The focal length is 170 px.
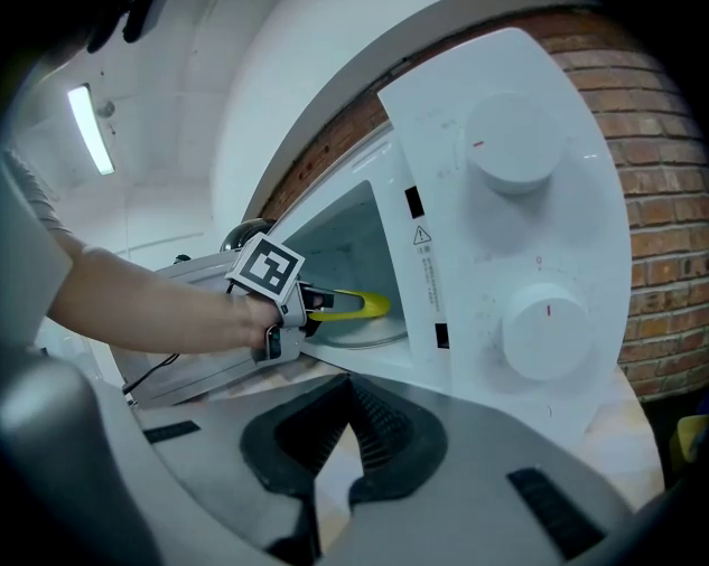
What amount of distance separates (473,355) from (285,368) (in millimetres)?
319

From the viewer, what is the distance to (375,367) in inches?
7.38

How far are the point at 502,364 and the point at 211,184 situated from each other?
10.426ft

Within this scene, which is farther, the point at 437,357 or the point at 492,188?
the point at 437,357

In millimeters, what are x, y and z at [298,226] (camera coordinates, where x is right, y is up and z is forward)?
(-73, 74, 208)

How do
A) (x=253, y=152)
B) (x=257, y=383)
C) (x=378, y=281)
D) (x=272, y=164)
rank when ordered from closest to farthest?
(x=257, y=383)
(x=378, y=281)
(x=272, y=164)
(x=253, y=152)

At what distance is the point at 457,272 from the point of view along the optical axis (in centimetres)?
7.7

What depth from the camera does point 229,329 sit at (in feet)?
0.56

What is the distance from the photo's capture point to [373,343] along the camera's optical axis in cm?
22.8

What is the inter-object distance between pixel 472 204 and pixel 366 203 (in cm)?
12.0

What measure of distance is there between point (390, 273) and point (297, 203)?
297mm

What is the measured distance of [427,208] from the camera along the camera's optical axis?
0.08m

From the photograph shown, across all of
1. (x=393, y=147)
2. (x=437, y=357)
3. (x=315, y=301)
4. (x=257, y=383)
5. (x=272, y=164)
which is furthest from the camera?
(x=272, y=164)

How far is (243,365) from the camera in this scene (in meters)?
0.28

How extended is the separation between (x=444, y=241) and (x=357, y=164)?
4.04 inches

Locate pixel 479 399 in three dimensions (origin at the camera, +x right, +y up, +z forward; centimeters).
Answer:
(7.9, -7.3, 7.9)

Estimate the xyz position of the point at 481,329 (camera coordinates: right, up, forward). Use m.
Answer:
(0.064, -0.023, 0.073)

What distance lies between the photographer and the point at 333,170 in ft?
0.48

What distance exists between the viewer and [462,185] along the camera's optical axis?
0.06 meters

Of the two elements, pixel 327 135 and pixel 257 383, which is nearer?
pixel 257 383

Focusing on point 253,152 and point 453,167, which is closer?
point 453,167

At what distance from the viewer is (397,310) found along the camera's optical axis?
349 mm

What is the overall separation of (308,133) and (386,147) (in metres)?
0.60
